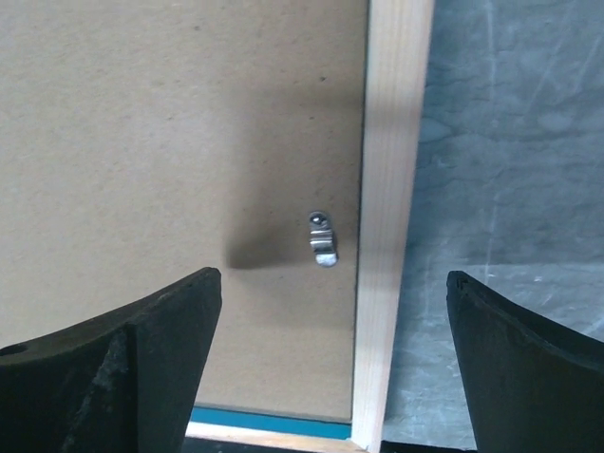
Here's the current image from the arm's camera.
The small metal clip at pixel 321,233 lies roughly 0.7 inches from the fingertips.
